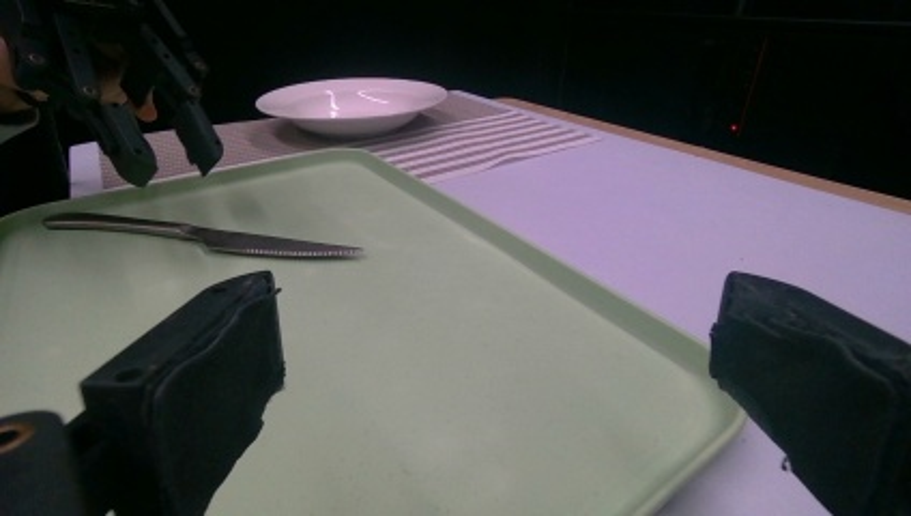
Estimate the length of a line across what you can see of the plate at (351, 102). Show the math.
Physical size ≈ 18.4 cm
Opposite edges: (256, 107), (430, 107)
Size in pixels = 430 - 256 = 174 px
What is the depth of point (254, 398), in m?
0.077
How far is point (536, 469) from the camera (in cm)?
15.9
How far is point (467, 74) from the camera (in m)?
1.032
